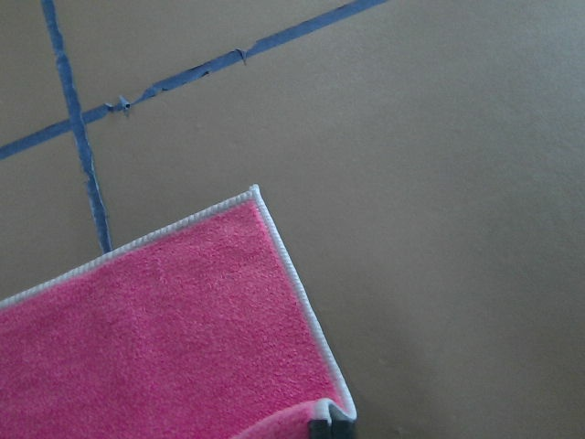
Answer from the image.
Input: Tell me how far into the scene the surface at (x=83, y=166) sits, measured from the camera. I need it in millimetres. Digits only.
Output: 291
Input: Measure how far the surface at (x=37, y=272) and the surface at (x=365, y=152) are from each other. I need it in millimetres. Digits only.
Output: 225
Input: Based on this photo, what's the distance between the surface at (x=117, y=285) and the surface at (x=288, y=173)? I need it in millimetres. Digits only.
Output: 127
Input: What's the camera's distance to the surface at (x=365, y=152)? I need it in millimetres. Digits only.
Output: 269
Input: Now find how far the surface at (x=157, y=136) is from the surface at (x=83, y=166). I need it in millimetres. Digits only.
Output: 55
